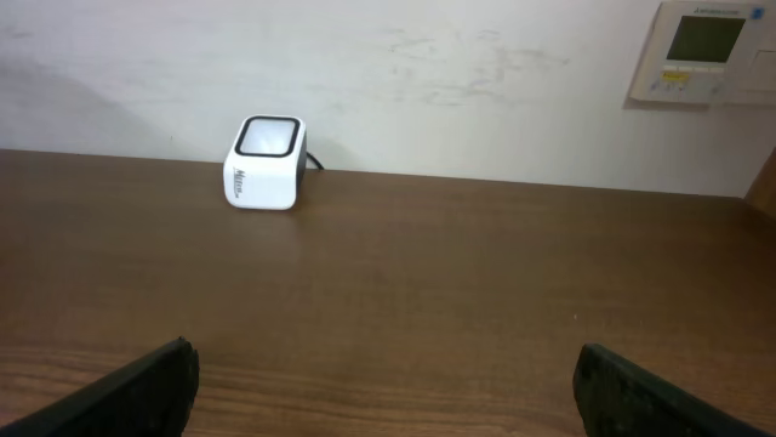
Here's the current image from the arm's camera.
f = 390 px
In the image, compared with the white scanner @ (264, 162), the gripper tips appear lower.
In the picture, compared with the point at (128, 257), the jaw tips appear lower.
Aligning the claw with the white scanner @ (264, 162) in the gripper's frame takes 14.9 cm to the left and 6.7 cm down.
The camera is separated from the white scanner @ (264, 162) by 48.0 cm.
